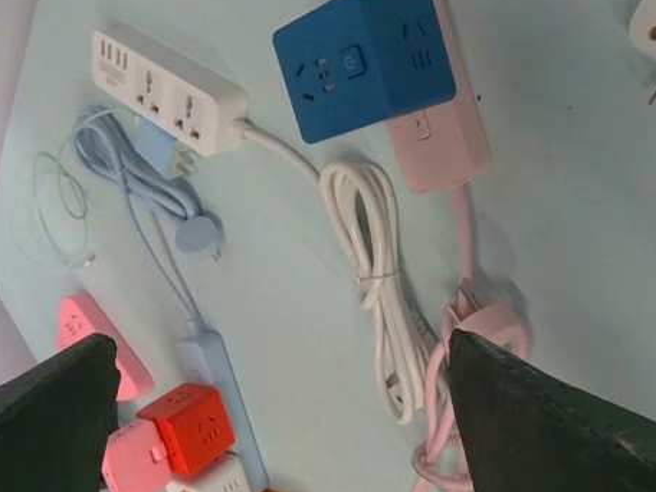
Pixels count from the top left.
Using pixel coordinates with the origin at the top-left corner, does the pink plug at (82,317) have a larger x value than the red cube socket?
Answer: No.
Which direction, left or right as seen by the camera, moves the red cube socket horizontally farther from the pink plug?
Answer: Right.
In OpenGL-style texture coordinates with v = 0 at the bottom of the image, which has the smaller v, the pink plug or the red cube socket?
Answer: The red cube socket.
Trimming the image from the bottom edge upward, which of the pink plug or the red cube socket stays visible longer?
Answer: The pink plug.
